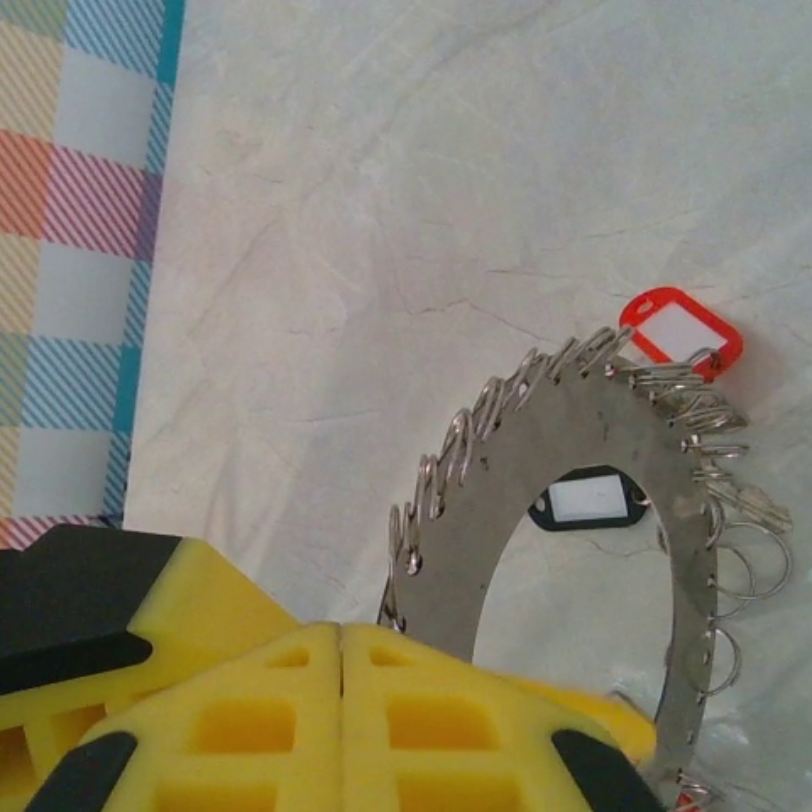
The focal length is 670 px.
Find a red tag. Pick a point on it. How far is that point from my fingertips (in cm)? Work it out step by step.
Where the fingertips would meet: pixel (341, 659), depth ≈ 9.3 cm
Red tag: pixel (674, 325), depth ≈ 21.0 cm
Forward = object depth − fingertip depth = 21.0 − 9.3 = 11.7 cm
Right of the fingertips ≈ 10.8 cm
Down from the fingertips ≈ -6.1 cm
Straight-line distance = √(forward² + right² + down²) = √(11.7² + 10.8² + (-6.1)²) = 17.1 cm
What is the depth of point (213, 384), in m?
0.474
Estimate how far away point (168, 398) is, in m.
0.535
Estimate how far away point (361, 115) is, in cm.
36.0
